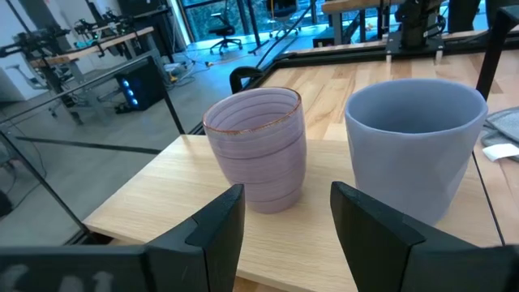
Input: If you subtract the horizontal image position of the blue mug at (413,146) from that of the lilac mug at (259,146), measured from the left edge, is the result positive?
(A) no (B) yes
Output: (A)
Input: Suppose the picture is reflected across a vertical line. Would the blue mug at (413,146) then sit to the right or left of the lilac mug at (259,146)?
(A) left (B) right
Output: (A)
